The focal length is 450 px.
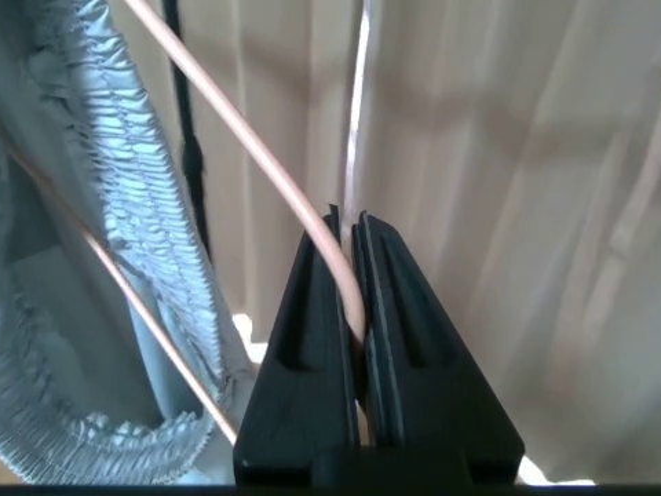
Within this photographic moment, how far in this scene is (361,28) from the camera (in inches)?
24.00

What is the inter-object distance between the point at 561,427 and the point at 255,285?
2.511ft

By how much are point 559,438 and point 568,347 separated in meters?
0.32

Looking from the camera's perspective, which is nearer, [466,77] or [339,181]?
[466,77]

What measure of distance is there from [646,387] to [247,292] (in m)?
0.86

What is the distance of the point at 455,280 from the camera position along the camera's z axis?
33.10 inches

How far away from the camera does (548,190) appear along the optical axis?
0.67 m

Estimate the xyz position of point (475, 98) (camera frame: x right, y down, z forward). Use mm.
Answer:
(199, -205, 617)

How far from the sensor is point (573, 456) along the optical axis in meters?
1.04

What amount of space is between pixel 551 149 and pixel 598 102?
80 mm

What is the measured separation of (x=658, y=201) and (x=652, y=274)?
0.13m

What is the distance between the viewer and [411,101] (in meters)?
0.65

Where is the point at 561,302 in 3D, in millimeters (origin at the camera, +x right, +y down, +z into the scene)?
(402, 95, 787)

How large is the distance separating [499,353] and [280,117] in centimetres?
63.9

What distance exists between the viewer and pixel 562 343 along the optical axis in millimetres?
844

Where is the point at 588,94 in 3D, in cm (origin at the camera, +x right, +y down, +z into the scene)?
(32.4, -19.3, 56.6)

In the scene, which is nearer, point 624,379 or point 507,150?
point 507,150

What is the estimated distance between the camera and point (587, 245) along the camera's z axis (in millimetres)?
703

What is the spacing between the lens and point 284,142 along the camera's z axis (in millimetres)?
781

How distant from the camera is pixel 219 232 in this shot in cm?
100.8
